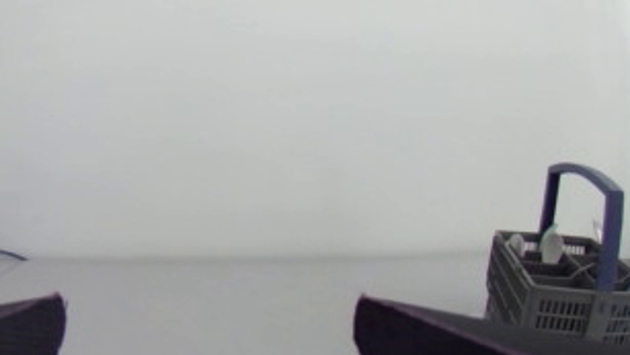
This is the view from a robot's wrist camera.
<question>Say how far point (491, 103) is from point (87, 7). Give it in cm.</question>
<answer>Approximately 76.5 cm.</answer>
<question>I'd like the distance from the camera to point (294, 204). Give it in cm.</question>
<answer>Approximately 80.7 cm.</answer>
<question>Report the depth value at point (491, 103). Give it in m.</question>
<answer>Approximately 0.870 m.</answer>
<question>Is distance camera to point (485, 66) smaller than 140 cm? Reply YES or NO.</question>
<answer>YES.</answer>
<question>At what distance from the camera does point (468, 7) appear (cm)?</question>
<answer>Approximately 83.7 cm.</answer>
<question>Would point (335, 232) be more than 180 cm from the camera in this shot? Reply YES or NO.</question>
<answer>NO.</answer>
